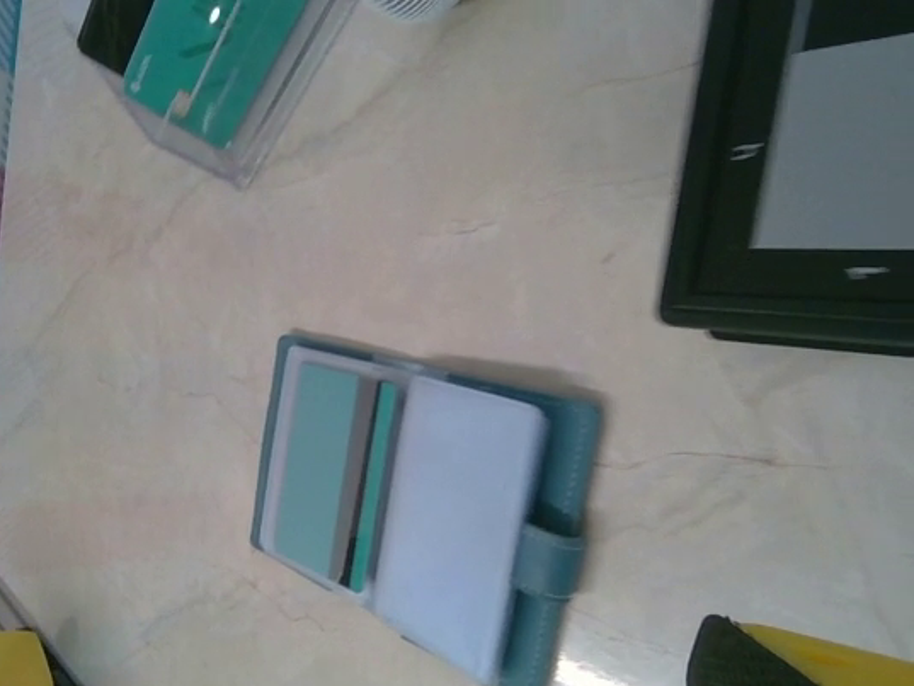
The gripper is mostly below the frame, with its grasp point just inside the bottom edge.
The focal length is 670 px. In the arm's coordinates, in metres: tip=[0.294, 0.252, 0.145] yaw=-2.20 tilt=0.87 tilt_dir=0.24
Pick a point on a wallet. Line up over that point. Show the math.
Wallet: pixel (424, 489)
Where the gripper would land: (688, 548)
Error right in the image ≈ -0.087 m
Error up in the image ≈ 0.016 m
Image right, in the arm's axes = (cos(yaw), sin(yaw)) = (cos(-2.20), sin(-2.20)) = (-0.589, -0.808)
Image up, in the arm's axes = (-sin(yaw), cos(yaw)) = (0.808, -0.589)
Move = error right × image right + error up × image up = -0.087 × (-0.589, -0.808) + 0.016 × (0.808, -0.589) = (0.064, 0.061) m
Goal = tip + move = (0.294, 0.252) + (0.064, 0.061) = (0.358, 0.313) m
Length of the move = √(0.064² + 0.061²) = 0.088 m
Already lined up (within 0.02 m)? 0.088 ≥ 0.02, so no
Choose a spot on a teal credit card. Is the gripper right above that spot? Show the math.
Teal credit card: pixel (205, 58)
Where the gripper would land: (688, 548)
Error right in the image ≈ -0.192 m
Error up in the image ≈ 0.213 m
Image right, in the arm's axes = (cos(yaw), sin(yaw)) = (cos(-2.20), sin(-2.20)) = (-0.589, -0.808)
Image up, in the arm's axes = (-sin(yaw), cos(yaw)) = (0.808, -0.589)
Move = error right × image right + error up × image up = -0.192 × (-0.589, -0.808) + 0.213 × (0.808, -0.589) = (0.285, 0.030) m
Goal = tip + move = (0.294, 0.252) + (0.285, 0.030) = (0.579, 0.282) m
Length of the move = √(0.285² + 0.030²) = 0.287 m
Lined up (within 0.02 m)? 0.287 ≥ 0.02, so no
